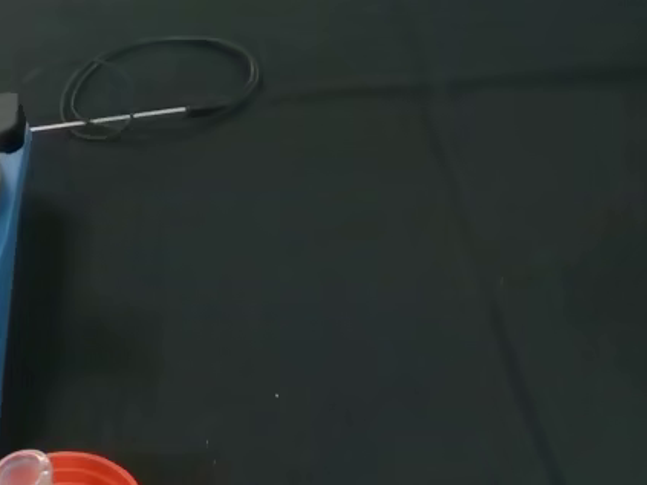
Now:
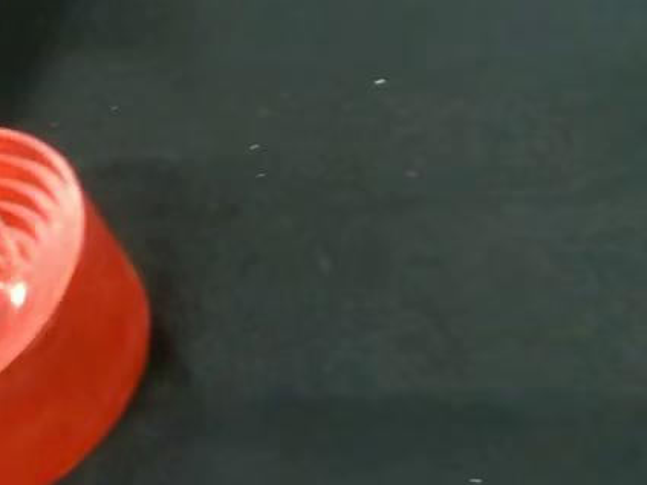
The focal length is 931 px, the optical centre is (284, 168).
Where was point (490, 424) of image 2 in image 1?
out of view
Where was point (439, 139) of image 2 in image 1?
[318, 436]
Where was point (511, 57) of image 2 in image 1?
[352, 381]
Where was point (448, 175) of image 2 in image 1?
[327, 459]
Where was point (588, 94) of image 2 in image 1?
[395, 406]
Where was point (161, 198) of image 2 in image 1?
[155, 481]
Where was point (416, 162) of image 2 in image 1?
[307, 452]
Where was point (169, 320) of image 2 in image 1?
out of view
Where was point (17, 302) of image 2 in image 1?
out of view
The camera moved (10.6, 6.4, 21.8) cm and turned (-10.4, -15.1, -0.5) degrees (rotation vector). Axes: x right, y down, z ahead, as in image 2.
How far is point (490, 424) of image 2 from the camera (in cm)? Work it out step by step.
In image 1: out of view, so can't triangulate
Depth ≈ 23.1 cm
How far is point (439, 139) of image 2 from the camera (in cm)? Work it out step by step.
In image 1: (318, 436)
Lens distortion: small
With the camera's turn undone = (318, 436) rotated by (10.4, 15.1, 0.5) degrees = (565, 269)
Shift in y = 269 - 139 = 130 px
Pixels from centre = 269 - 168 = 101 px
Depth = (focal length · move down - pixels from centre · move ahead) / shift = (931 · 6.4 - 101 · 21.8) / 130 = (5958.4 - 2201.8) / 130 = 3756.6 / 130 = 28.9 cm
